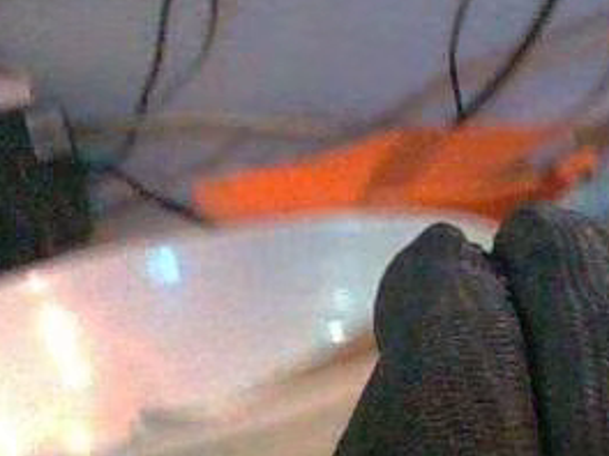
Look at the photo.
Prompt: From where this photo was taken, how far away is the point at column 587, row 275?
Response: 7.7 cm

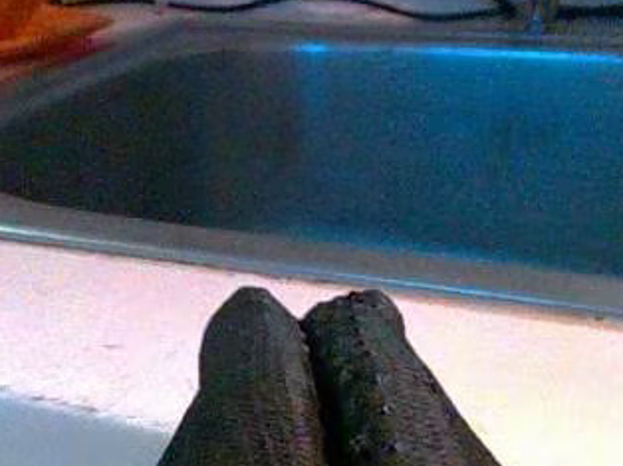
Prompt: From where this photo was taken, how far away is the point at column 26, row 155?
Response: 38.3 cm

